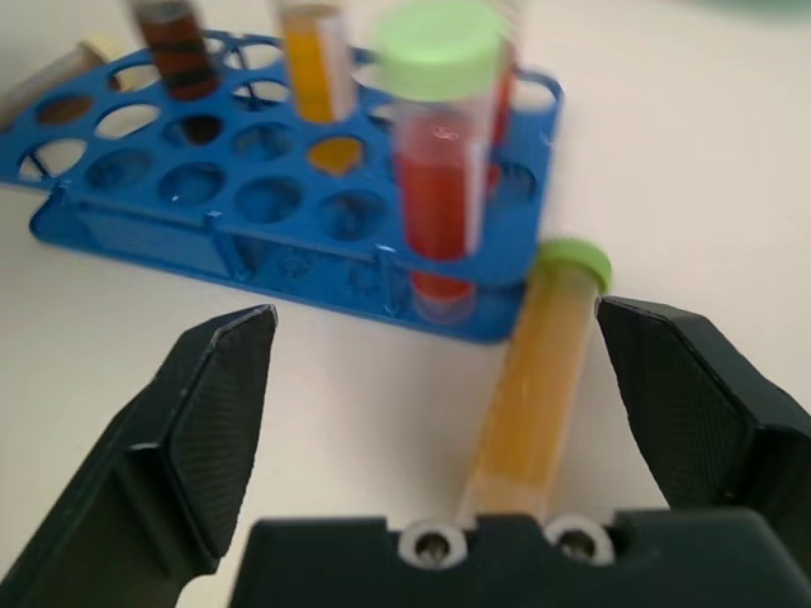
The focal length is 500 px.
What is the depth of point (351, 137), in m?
0.221
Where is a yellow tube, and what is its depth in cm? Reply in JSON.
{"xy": [522, 442], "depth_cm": 16.4}
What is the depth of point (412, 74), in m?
0.127
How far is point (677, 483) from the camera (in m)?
0.076
